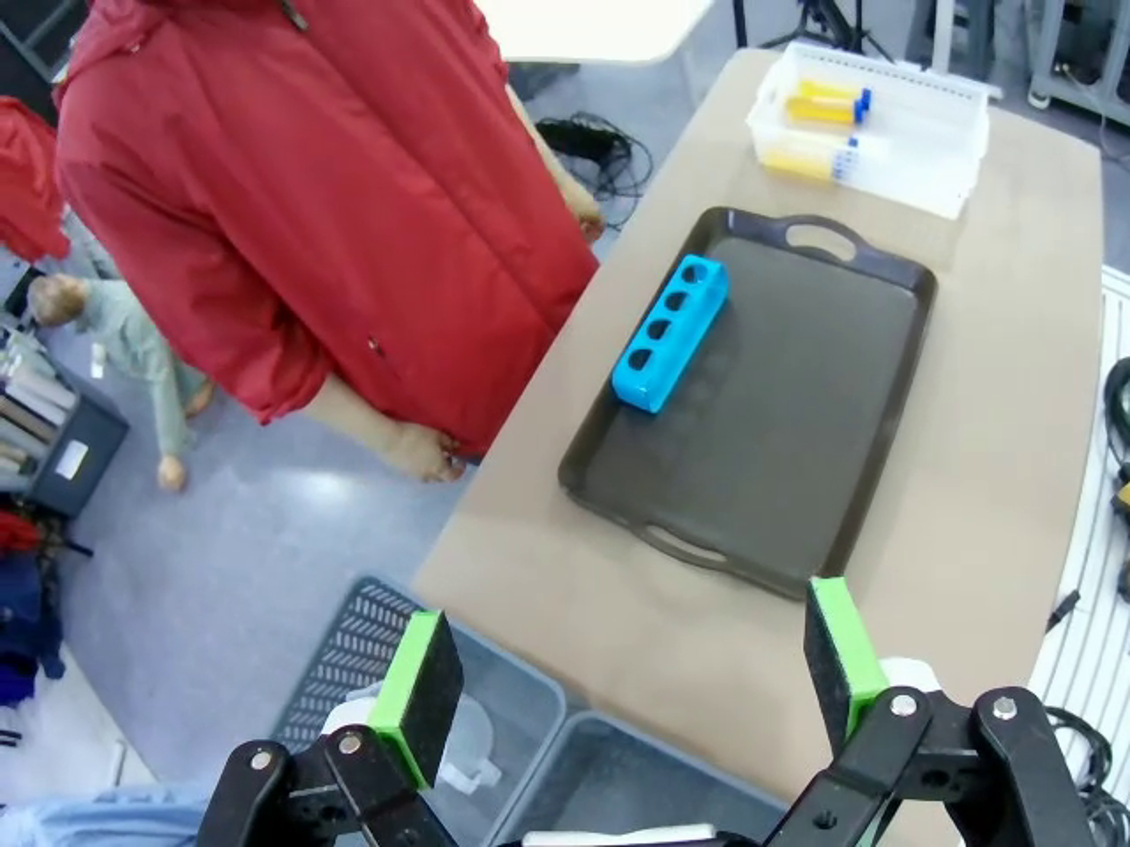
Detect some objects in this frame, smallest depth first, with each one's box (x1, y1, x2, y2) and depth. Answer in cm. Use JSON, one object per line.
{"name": "gray plastic bin", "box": [500, 711, 787, 842], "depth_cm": 51.7}
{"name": "gray plastic basket", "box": [274, 579, 567, 847], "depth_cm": 55.9}
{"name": "dark brown serving tray", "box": [560, 208, 938, 600], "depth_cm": 60.0}
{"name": "blue tube rack", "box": [611, 254, 729, 413], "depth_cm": 61.4}
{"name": "white plastic basket", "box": [747, 42, 989, 219], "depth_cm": 71.4}
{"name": "yellow plastic tube", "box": [796, 79, 863, 102], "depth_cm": 76.4}
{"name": "yellow plastic tube", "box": [786, 97, 856, 125], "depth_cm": 76.8}
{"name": "doll", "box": [28, 274, 214, 491], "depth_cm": 178.9}
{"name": "dark gray storage box", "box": [23, 365, 129, 519], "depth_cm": 212.1}

